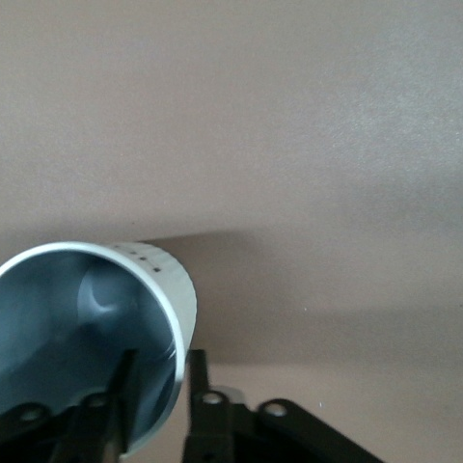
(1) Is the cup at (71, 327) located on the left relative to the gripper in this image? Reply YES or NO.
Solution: YES
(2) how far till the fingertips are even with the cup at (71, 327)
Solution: 39 millimetres
